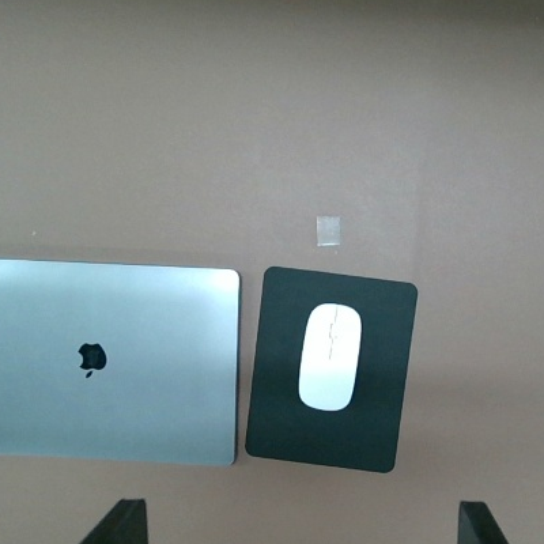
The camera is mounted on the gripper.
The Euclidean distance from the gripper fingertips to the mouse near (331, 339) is 40 cm.
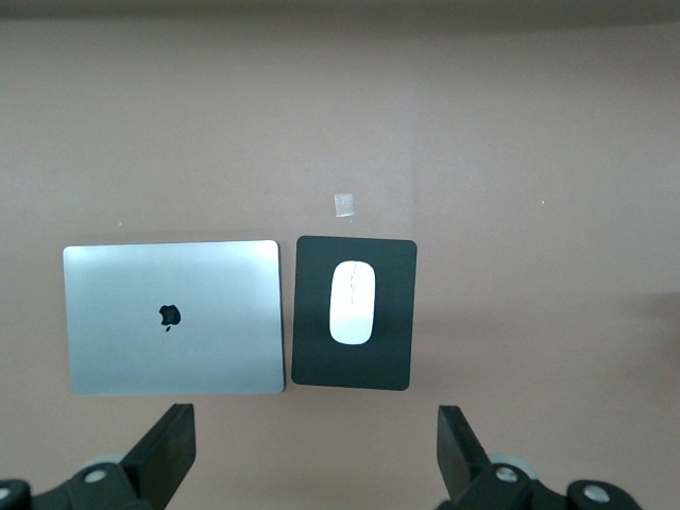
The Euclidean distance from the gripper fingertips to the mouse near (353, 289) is 40 cm.
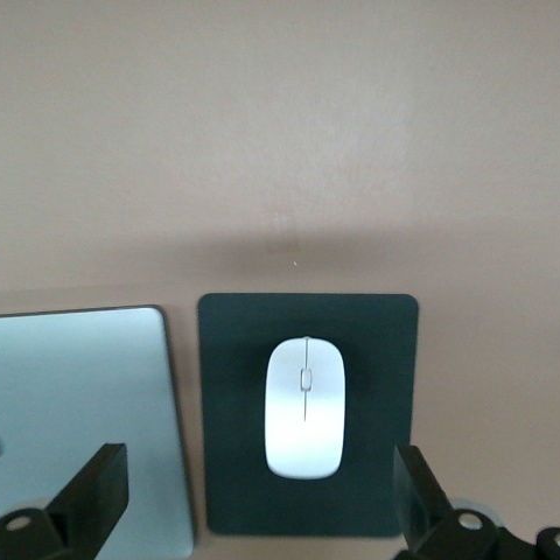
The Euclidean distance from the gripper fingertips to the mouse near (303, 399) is 17 cm.
